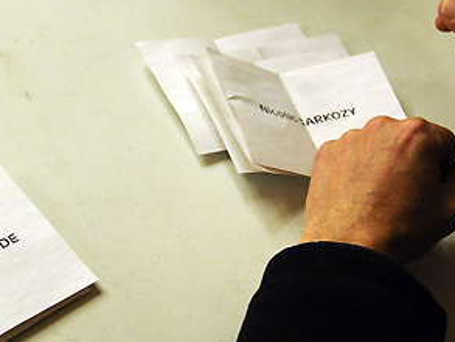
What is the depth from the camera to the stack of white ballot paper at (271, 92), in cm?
80.8
